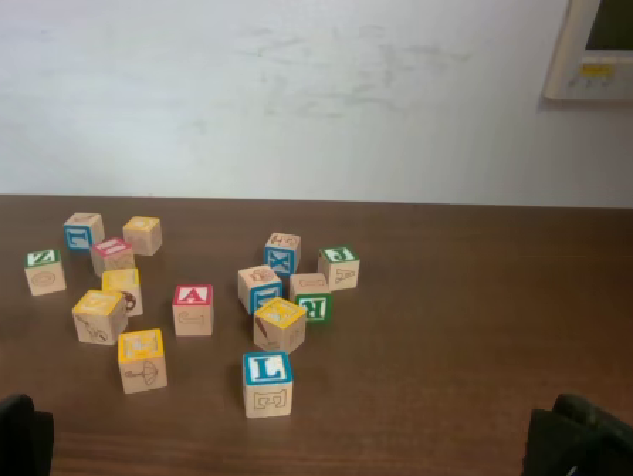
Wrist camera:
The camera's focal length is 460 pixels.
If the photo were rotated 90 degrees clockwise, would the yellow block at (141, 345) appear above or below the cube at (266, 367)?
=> above
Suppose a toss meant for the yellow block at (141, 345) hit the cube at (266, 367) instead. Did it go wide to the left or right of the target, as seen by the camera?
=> right
